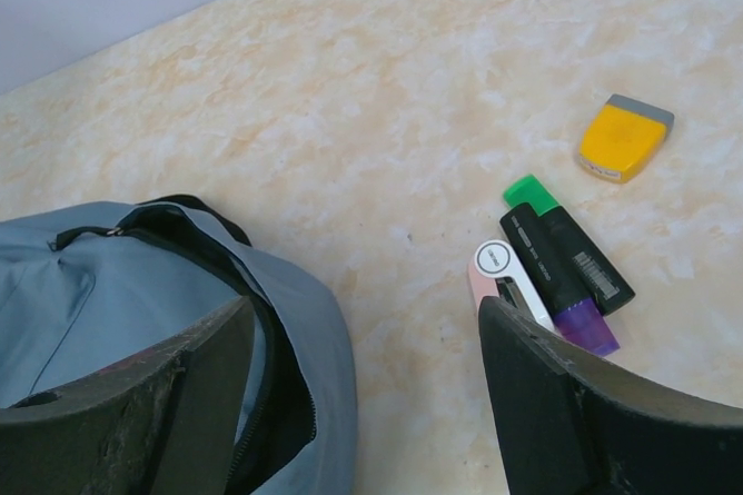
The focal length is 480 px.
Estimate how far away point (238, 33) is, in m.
0.567
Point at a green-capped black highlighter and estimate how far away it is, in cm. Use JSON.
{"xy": [565, 249], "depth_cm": 30.2}
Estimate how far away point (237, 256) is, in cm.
28.0
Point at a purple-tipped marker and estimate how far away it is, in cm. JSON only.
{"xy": [581, 324], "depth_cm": 27.9}
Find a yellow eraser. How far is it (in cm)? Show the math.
Pixel: (624, 137)
Edges: (596, 173), (648, 105)
Size in pixels = √((648 - 596)² + (173 - 105)²) = 86 px
Physical size ≈ 5.6 cm
Depth = focal length × physical size / size in pixels = 480 × 5.6 / 86 = 31.3 cm
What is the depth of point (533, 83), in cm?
38.3
